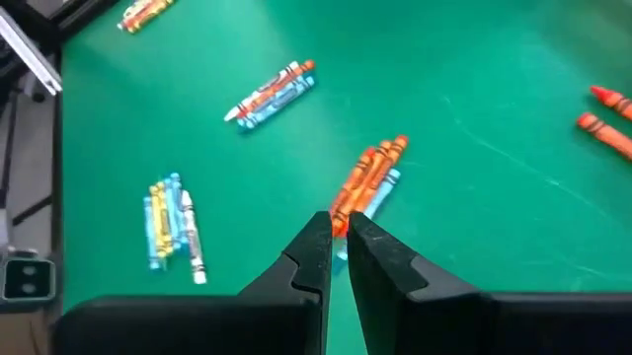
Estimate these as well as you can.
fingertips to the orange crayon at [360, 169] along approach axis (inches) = 5.6
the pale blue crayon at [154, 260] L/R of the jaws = left
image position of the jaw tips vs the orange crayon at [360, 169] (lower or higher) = lower
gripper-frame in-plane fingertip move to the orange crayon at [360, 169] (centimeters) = right: 2.6 and down: 2.9
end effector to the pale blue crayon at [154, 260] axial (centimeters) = 15.7
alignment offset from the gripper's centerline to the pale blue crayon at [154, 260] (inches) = left: 6.4 and down: 5.0
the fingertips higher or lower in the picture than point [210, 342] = higher
